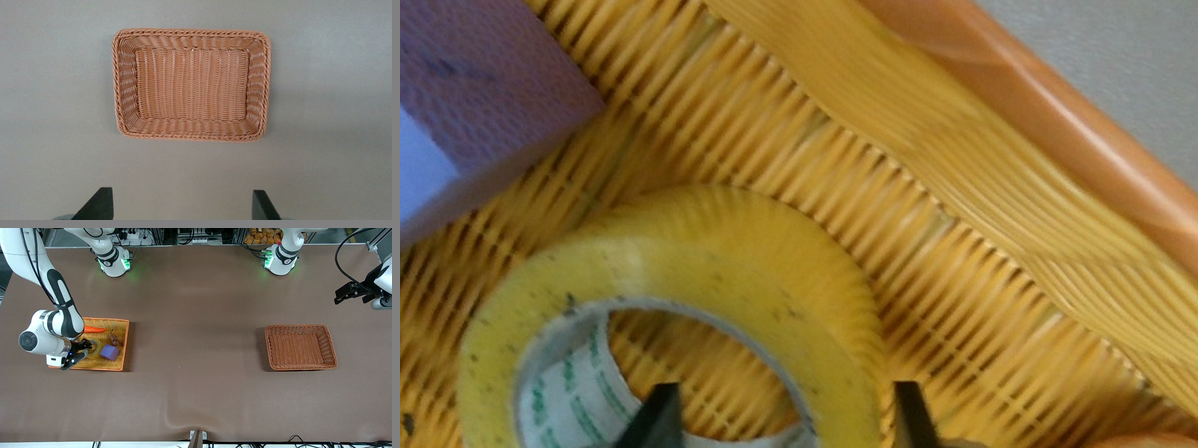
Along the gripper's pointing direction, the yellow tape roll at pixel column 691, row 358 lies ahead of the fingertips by 2.5 cm.
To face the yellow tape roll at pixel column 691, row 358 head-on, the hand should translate 3.4 cm left and 0.4 cm up.
